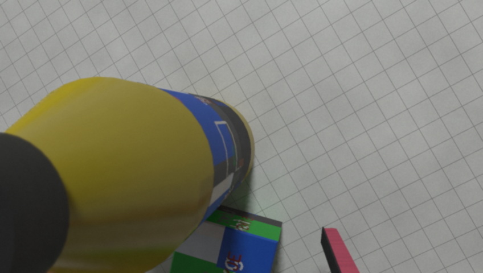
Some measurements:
<question>How far left/right must the TCP travel to sit in line with the surface at (x=385, y=181)? (in centimeters)</question>
<answer>Right by 9.3 cm.</answer>
<question>What's the gripper-frame vertical offset between the gripper's line and the bottle? (in centimeters)</question>
<answer>Up by 7.0 cm.</answer>
<question>how far do I still have to push forward to be even with the surface at (x=257, y=36)
(in centimeters)</question>
<answer>7.3 cm.</answer>
<question>Looking at the image, how far left or right of the fingertips is the bottle? (in centimeters)</question>
<answer>Left by 1.5 cm.</answer>
<question>Please give the horizontal and the vertical move that line up the jaws with the surface at (x=257, y=36). (in centimeters)</question>
<answer>Right by 2.6 cm / up by 7.9 cm.</answer>
<question>Tell me the distance from the viewpoint to the bottle. (in centimeters)</question>
<answer>7.9 cm.</answer>
